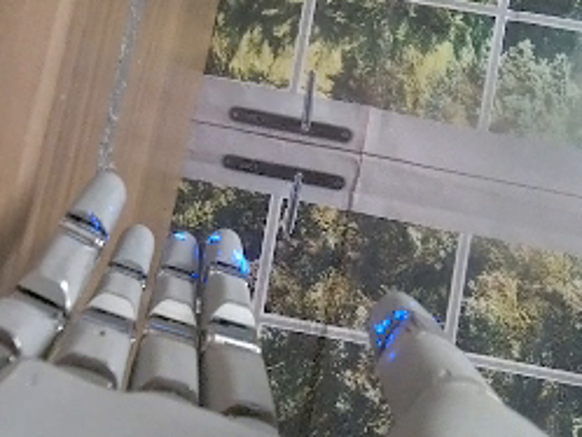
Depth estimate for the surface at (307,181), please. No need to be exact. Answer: 21 inches
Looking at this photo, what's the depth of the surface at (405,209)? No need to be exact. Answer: 22 inches
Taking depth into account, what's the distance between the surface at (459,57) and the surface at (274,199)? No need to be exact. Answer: 9 inches
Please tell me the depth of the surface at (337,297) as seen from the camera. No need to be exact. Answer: 21 inches
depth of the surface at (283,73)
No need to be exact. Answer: 22 inches
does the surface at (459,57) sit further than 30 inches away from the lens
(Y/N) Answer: N
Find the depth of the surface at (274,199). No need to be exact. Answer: 21 inches
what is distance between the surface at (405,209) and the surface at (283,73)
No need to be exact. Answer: 7 inches
